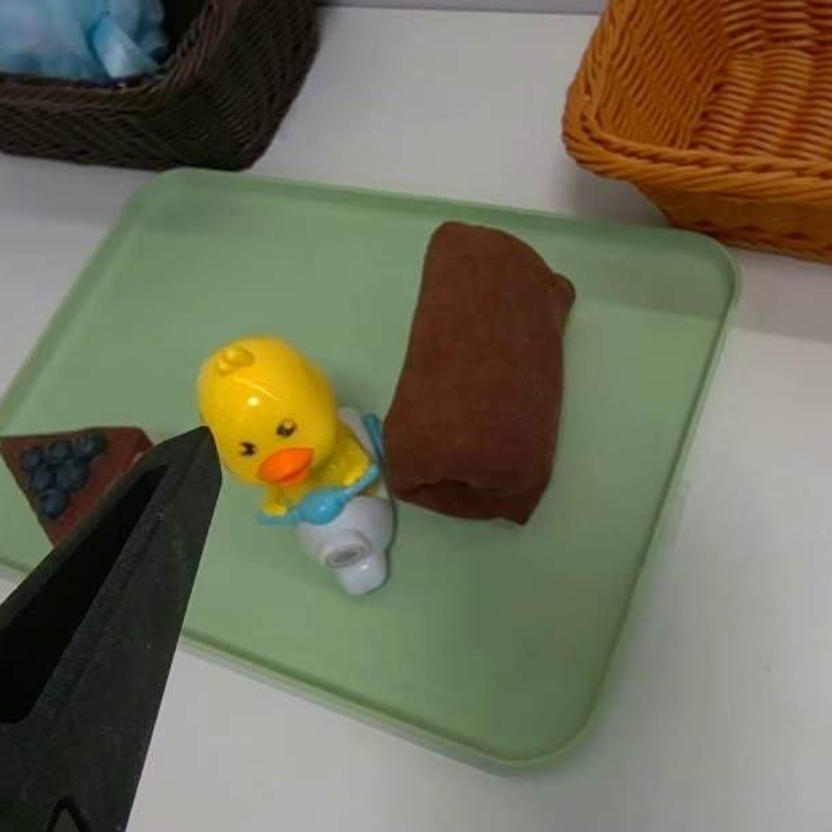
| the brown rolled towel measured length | 126 mm |
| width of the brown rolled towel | 70 mm |
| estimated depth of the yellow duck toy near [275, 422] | 322 mm |
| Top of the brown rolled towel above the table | 74 mm |
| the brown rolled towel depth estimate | 353 mm |
